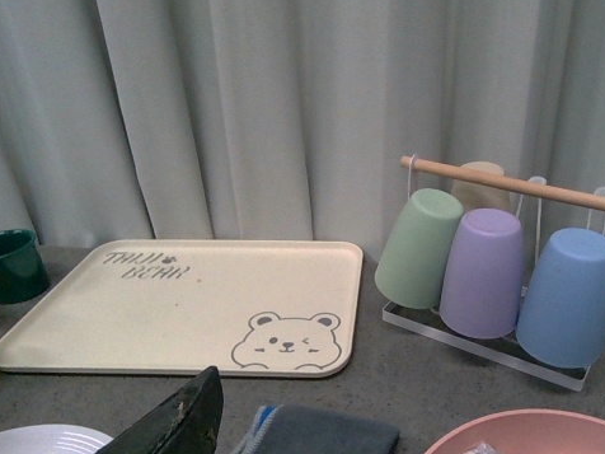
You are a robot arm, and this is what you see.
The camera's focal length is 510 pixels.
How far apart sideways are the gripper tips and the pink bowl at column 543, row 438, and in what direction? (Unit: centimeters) Right: 10 cm
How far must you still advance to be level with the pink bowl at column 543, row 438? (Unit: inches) 6 in
